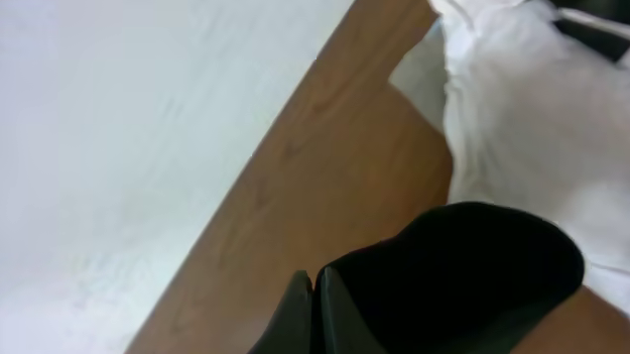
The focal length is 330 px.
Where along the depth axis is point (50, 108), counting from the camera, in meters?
0.399
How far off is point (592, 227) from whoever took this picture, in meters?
0.189
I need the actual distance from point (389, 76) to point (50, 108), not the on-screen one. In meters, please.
0.414
